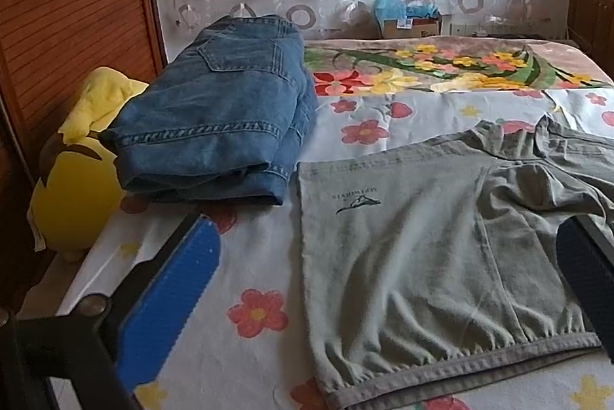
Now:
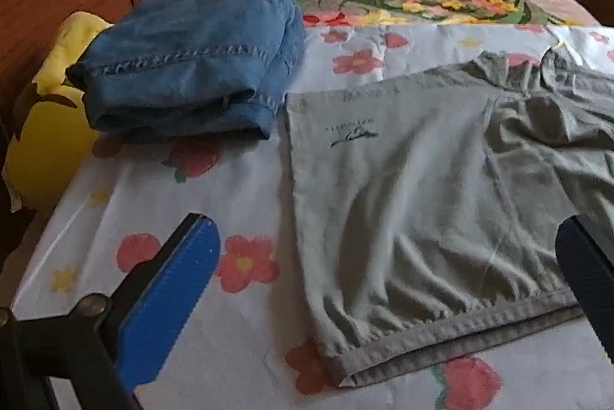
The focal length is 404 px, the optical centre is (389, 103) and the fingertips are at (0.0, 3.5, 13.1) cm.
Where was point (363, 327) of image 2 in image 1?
[357, 369]
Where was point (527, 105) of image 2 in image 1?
[517, 173]
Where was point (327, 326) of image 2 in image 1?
[327, 367]
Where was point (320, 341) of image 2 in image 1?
[320, 379]
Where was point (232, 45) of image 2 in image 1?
[249, 122]
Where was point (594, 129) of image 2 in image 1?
[580, 194]
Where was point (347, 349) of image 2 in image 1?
[343, 386]
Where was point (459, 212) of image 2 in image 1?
[447, 273]
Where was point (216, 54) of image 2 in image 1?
[235, 129]
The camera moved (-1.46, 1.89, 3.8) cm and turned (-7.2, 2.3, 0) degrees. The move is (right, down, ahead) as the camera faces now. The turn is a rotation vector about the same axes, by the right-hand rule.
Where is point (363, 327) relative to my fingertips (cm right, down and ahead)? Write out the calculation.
Match in image 1: (357, 369)
Lens distortion: too large to triangulate
Depth ≈ 18.4 cm
Right of the camera ≈ -1.3 cm
Down from the camera ≈ 11.5 cm
Offset = (right, down, depth) - fingertips = (-1.3, 11.5, 18.4) - (0.0, 3.5, 13.1) = (-1.3, 8.0, 5.3) cm
Between the fingers? no
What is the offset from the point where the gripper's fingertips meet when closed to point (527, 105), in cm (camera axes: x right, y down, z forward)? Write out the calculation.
Match in image 1: (517, 173)
Lens distortion: small
Corrected for the turn = (517, 173) rotated by (7.2, -2.3, 0) degrees = (498, 121)
Shift in x = 498 - 527 = -29 px
Pixels from centre = 498 - 389 = 109 px
Depth = (focal length × move right - pixels from centre × move ahead) / shift = (404 × (-1.46) - 109 × 3.8) / (-29) = (-589.84 - 414.2) / (-29) = -1004.04 / (-29) = 34.6 cm
Right of the camera ≈ 12.3 cm
Down from the camera ≈ 0.2 cm
Offset = (right, down, depth) - fingertips = (12.3, 0.2, 34.6) - (0.0, 3.5, 13.1) = (12.3, -3.3, 21.5) cm
Between the fingers? no
